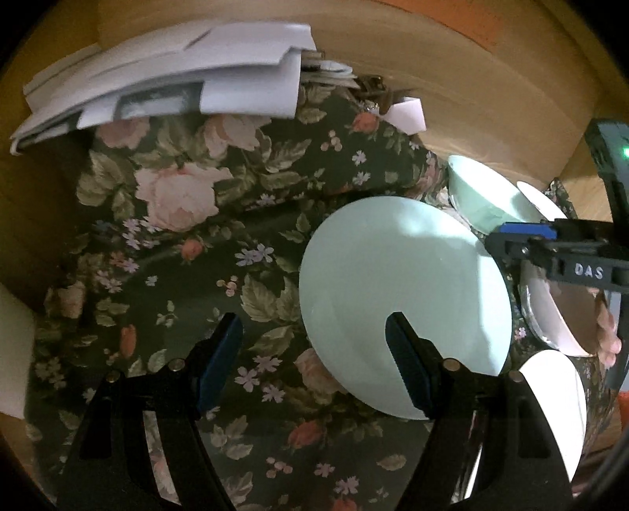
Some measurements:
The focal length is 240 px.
How much more distant from the viewpoint is the point at (344, 80) than the point at (298, 72)? -> Approx. 49 mm
The point at (469, 197) and the point at (126, 371): which of them is farther from the lens? -> The point at (469, 197)
Which of the point at (352, 329) and the point at (332, 422) is at the front, depth-wise? -> The point at (332, 422)
Give me the range from the camera to the point at (226, 413). -> Approx. 110 mm
So how far is the point at (344, 80) from the point at (226, 413)? -> Approx. 217 mm
Report the point-to-point distance between the point at (126, 371) and the point at (332, 422). -> Approx. 138 mm
Estimate the true distance between the point at (298, 72) and the point at (352, 329). -> Approx. 149 mm
